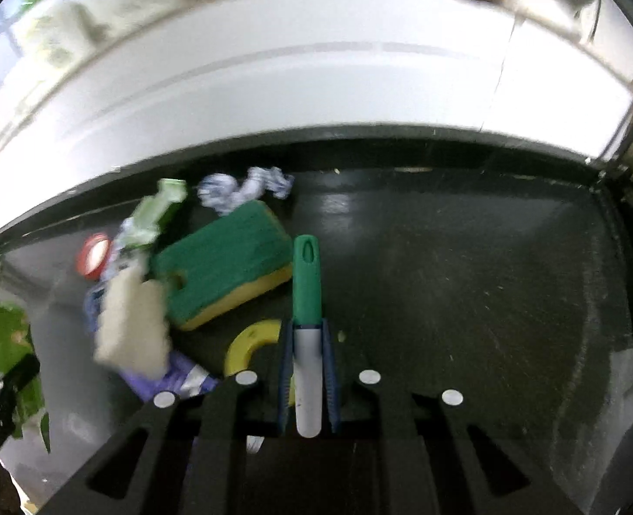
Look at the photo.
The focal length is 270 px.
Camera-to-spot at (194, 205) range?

The depth is 235 mm.

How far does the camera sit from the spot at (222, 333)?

It's 181 mm away.

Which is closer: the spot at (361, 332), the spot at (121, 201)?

Looks like the spot at (361, 332).

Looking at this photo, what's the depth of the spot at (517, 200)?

That's 207 mm.

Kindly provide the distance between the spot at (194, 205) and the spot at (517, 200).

approx 319 mm

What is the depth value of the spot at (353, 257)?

That's 197 mm.

